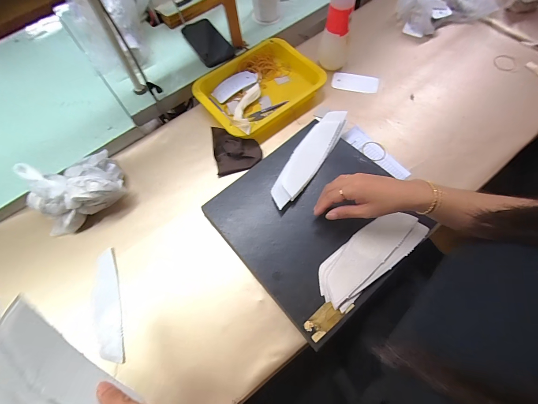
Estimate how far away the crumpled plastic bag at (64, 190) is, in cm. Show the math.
Opposite edges: (26, 202), (125, 186)
True span ≈ 18.7 cm
Span in pixels = √((125 - 26)² + (202 - 186)²) = 100 px
Focal length ≈ 260 px
Depth = focal length · true span / span in pixels = 260 · 18.7 / 100 = 48.6 cm
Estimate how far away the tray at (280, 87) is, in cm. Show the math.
Opposite edges: (215, 121), (306, 57)
True span ≈ 25.1 cm
Span in pixels = √((306 - 215)² + (121 - 57)²) = 111 px
Depth = focal length · true span / span in pixels = 260 · 25.1 / 111 = 58.8 cm
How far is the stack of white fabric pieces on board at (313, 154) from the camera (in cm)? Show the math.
Opposite edges: (345, 111), (277, 208)
True span ≈ 22.4 cm
Span in pixels = √((345 - 277)² + (208 - 111)²) = 118 px
Depth = focal length · true span / span in pixels = 260 · 22.4 / 118 = 49.4 cm
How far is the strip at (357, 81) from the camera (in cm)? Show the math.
Opposite edges: (331, 79), (378, 86)
True span ≈ 11.0 cm
Span in pixels = √((378 - 331)² + (86 - 79)²) = 48 px
Depth = focal length · true span / span in pixels = 260 · 11.0 / 48 = 59.6 cm
